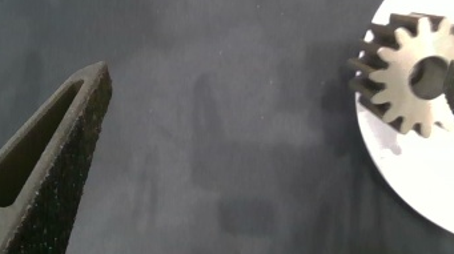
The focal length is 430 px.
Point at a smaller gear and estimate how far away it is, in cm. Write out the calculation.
Pixel: (410, 47)
Endpoints: (385, 119), (447, 20)
Size in pixels = √((447 − 385)² + (119 − 20)²) = 117 px
Real size ≈ 4.2 cm
Depth = focal length × real size ÷ size in pixels = 430 × 4.2 ÷ 117 = 15.4 cm
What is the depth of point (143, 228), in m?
0.24
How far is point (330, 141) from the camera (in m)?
0.21
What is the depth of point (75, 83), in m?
0.11
